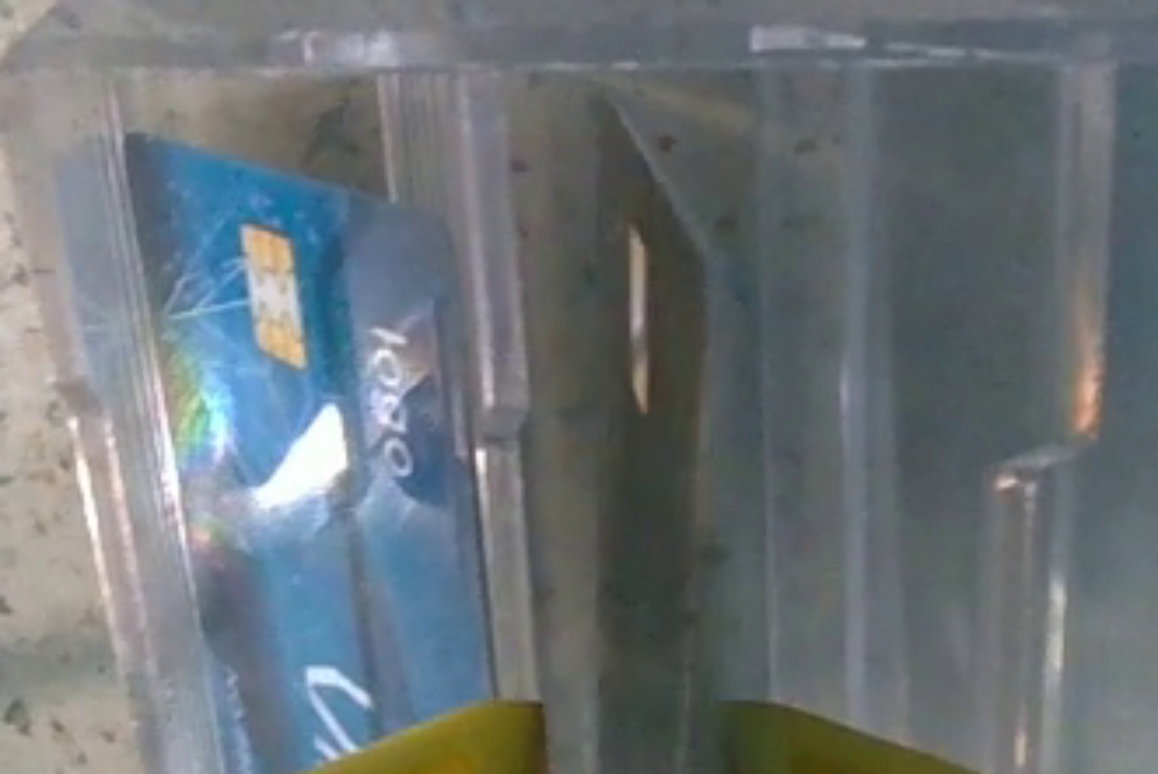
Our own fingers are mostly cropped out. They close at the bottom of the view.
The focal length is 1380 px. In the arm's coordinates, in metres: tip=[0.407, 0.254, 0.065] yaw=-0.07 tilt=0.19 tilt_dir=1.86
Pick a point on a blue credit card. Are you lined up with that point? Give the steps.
Blue credit card: pixel (306, 457)
Where the gripper would land: (653, 484)
Offset right in the image ≈ -0.028 m
Offset up in the image ≈ 0.012 m
Image right, in the arm's axes = (cos(yaw), sin(yaw)) = (cos(-0.07), sin(-0.07)) = (0.998, -0.070)
Image up, in the arm's axes = (-sin(yaw), cos(yaw)) = (0.070, 0.998)
Move = offset right * image right + offset up * image up = -0.028 * (0.998, -0.070) + 0.012 * (0.070, 0.998) = (-0.027, 0.014) m
Goal = tip + move = (0.407, 0.254) + (-0.027, 0.014) = (0.380, 0.268) m
Length of the move = sqrt((-0.027)^2 + 0.014^2) = 0.030 m
Lined up (within 0.02 m)? 0.030 >= 0.02, so no
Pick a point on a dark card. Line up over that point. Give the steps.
Dark card: pixel (645, 457)
Where the gripper would land: (653, 484)
Offset right in the image ≈ -0.001 m
Offset up in the image ≈ 0.003 m
Image right, in the arm's axes = (cos(yaw), sin(yaw)) = (cos(-0.07), sin(-0.07)) = (0.998, -0.070)
Image up, in the arm's axes = (-sin(yaw), cos(yaw)) = (0.070, 0.998)
Move = offset right * image right + offset up * image up = -0.001 * (0.998, -0.070) + 0.003 * (0.070, 0.998) = (-0.001, 0.003) m
Goal = tip + move = (0.407, 0.254) + (-0.001, 0.003) = (0.406, 0.257) m
Length of the move = sqrt((-0.001)^2 + 0.003^2) = 0.003 m
Already lined up (within 0.02 m)? 0.003 < 0.02, so yes
